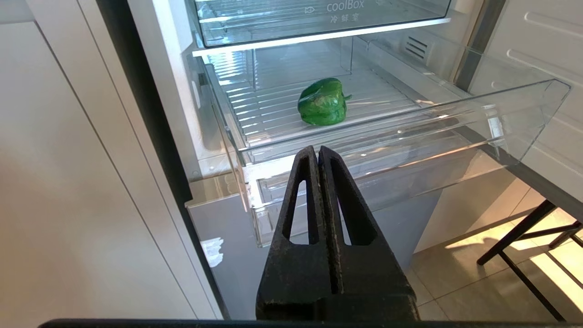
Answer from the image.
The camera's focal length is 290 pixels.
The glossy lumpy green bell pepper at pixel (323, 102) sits 0.501 m from the camera.
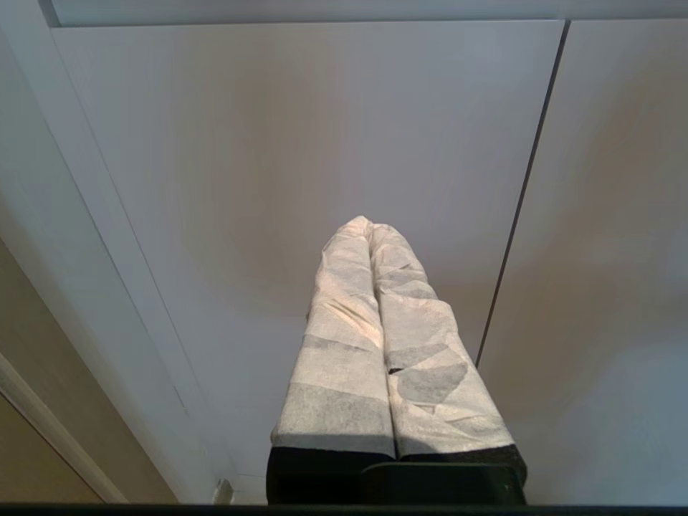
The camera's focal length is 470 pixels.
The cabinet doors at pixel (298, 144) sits 0.453 m from the camera.
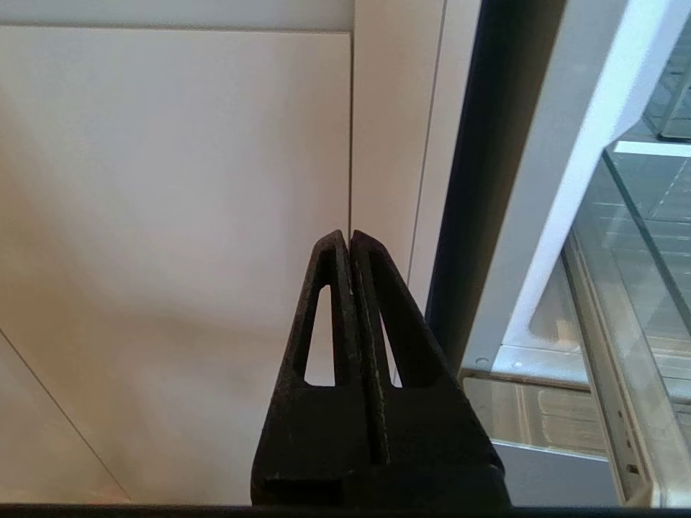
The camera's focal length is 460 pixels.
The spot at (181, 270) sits 0.423 m from the camera.
